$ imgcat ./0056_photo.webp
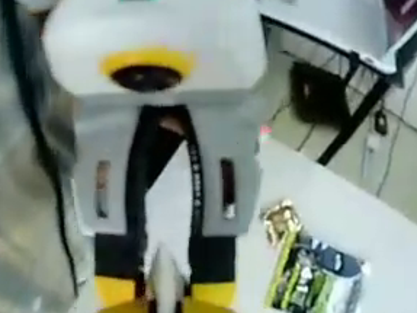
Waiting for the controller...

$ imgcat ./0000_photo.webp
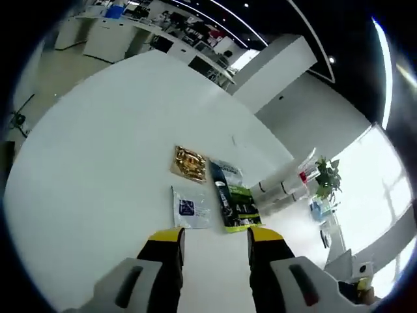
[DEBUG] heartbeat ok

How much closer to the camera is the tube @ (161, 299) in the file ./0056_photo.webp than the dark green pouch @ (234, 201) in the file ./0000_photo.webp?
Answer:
0.149 m
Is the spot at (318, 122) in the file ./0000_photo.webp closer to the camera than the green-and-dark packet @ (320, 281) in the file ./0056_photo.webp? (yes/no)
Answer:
no
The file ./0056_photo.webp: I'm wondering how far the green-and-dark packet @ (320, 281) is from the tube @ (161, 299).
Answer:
0.353 m
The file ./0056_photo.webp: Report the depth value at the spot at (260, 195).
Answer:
0.442 m
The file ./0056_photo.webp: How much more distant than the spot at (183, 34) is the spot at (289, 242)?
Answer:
0.339 m
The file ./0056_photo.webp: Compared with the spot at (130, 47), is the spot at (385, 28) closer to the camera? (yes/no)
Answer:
no
